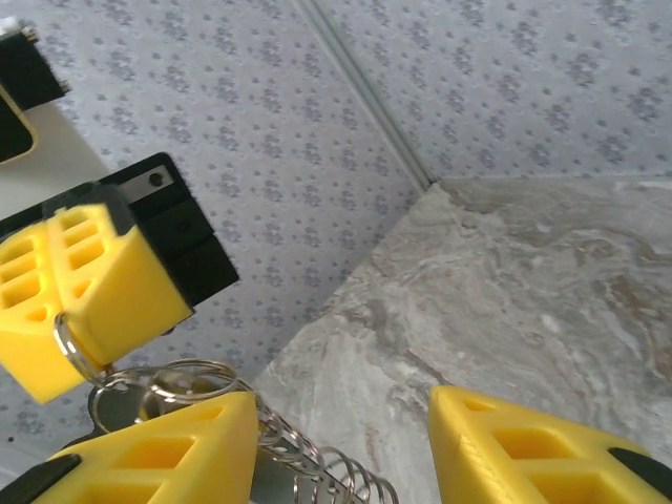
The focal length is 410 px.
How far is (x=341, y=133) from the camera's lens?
2.870 ft

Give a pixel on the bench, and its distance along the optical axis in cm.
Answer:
(525, 273), 56.3 cm

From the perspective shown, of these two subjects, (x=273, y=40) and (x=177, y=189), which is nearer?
(x=177, y=189)

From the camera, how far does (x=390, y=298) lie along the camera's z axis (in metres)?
0.713

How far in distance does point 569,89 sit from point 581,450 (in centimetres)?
63.2

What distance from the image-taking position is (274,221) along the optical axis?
83.2 centimetres

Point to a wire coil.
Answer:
(336, 473)

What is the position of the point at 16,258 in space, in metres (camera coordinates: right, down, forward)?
(-0.099, 0.002, 0.125)

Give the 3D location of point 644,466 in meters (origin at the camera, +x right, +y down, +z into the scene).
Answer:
(0.044, 0.031, 0.059)

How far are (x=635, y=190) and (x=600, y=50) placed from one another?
0.623ft

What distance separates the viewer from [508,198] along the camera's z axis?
71.3 cm

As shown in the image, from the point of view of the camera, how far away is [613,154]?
58.9cm

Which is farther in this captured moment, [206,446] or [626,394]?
[626,394]

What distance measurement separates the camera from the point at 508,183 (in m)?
0.748

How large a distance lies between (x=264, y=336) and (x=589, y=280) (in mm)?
601

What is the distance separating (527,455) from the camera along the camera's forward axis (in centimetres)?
7.3

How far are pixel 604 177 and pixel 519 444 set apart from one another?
0.658 m

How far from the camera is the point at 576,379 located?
1.367ft

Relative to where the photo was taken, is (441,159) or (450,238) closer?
(450,238)

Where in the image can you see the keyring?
(61, 342)
